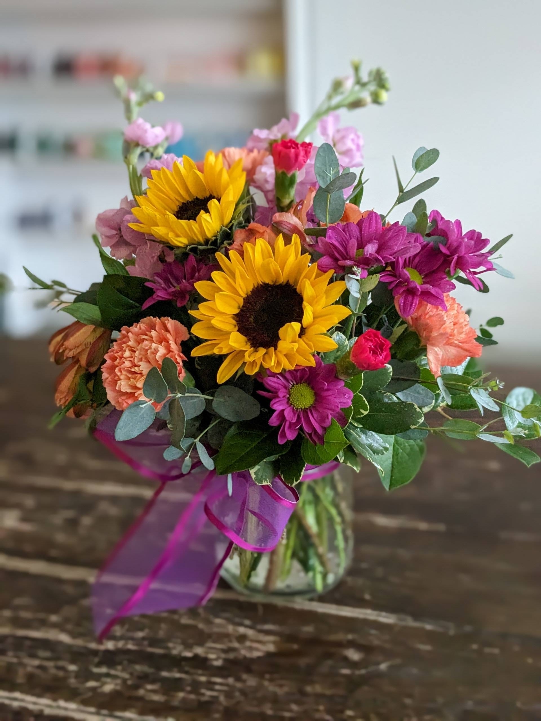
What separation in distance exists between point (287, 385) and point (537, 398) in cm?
20

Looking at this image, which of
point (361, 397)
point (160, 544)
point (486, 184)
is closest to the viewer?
point (361, 397)

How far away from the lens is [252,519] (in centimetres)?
45

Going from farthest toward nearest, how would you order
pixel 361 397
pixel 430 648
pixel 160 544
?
pixel 160 544 > pixel 430 648 > pixel 361 397

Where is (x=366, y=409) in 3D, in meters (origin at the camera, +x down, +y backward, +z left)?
(0.03, -0.36, -0.06)

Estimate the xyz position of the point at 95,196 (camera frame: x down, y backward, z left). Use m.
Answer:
(-0.75, -2.51, 0.80)

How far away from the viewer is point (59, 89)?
2.30 metres

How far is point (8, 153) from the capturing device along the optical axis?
7.88 feet

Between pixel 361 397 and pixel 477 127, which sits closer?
pixel 361 397

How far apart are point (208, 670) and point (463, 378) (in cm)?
36

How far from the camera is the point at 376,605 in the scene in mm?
580

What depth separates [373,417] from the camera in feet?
1.23

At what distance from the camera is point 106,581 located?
0.61m

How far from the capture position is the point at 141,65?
2.27m

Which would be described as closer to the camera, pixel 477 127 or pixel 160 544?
pixel 477 127

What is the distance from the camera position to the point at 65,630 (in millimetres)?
557

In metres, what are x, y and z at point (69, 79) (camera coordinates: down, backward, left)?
(-1.17, -2.29, 0.84)

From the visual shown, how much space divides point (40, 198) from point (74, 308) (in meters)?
2.45

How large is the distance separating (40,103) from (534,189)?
2540 millimetres

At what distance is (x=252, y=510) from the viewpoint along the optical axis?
1.47ft

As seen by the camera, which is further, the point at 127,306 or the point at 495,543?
the point at 495,543

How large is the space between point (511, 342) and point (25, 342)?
143 cm

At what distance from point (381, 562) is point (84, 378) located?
0.41 m
